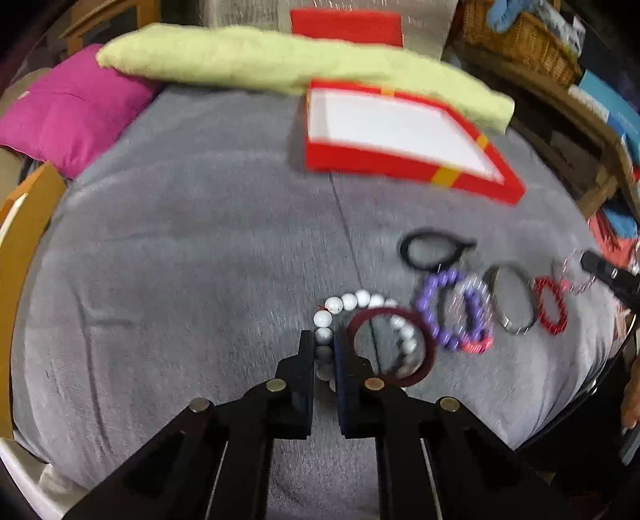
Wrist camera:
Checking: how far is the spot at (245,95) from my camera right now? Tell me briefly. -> Depth: 31.8 cm.
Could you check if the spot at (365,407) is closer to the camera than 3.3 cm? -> no
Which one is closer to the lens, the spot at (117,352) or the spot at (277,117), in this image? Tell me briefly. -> Should be the spot at (117,352).
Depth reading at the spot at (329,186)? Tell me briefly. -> Depth: 20.3 cm.
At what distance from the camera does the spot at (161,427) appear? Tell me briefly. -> It's 10.2 cm away.
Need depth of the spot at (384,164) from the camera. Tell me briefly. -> Estimated at 19.9 cm.
